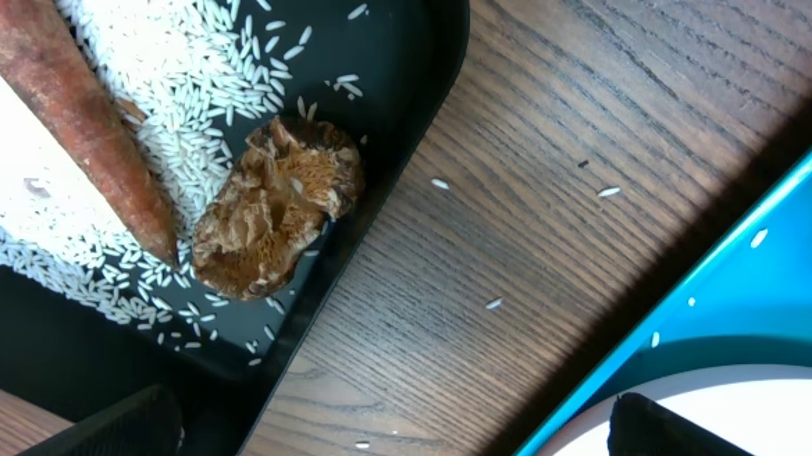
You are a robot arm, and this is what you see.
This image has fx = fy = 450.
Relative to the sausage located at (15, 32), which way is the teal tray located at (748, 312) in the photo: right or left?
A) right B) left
A) right
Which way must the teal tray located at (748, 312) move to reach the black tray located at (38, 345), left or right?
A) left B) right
A) left
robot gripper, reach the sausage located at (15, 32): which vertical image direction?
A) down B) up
B) up
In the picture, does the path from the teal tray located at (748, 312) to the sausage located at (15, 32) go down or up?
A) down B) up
B) up
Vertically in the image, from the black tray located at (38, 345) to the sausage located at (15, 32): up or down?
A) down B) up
B) up
